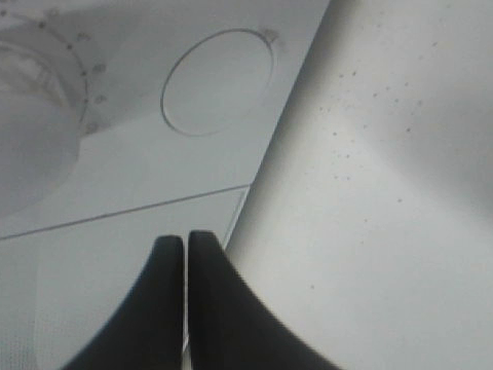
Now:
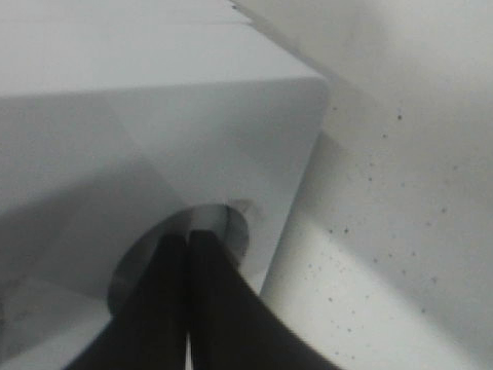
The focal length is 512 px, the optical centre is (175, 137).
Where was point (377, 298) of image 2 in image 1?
[373, 124]
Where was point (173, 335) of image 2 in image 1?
on the gripper
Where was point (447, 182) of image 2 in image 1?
[441, 20]
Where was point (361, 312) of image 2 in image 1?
[358, 138]
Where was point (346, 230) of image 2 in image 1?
[354, 73]
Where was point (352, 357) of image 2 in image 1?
[347, 175]
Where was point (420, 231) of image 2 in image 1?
[414, 64]
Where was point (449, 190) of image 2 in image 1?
[441, 27]
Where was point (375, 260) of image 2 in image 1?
[375, 94]
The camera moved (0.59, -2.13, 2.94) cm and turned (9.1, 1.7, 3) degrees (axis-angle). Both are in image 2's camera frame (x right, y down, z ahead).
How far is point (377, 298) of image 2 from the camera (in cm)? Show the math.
Same point in image 1: (373, 124)
Lens distortion: small
With the camera's turn undone = (373, 124) rotated by (-9.1, -1.7, -3) degrees = (358, 195)
Shift in y = 195 - 298 = -103 px
Pixels from centre = 195 - 137 = 58 px
Depth = (focal length * move down - pixels from centre * move ahead) / shift = (512 * (-2.13) - 58 * 2.94) / (-103) = (-1090.56 - 170.52) / (-103) = -1261.08 / (-103) = 12.2 cm
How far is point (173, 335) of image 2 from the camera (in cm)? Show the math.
Same point in image 1: it moves with the camera, so can't triangulate
Depth ~ 7.9 cm
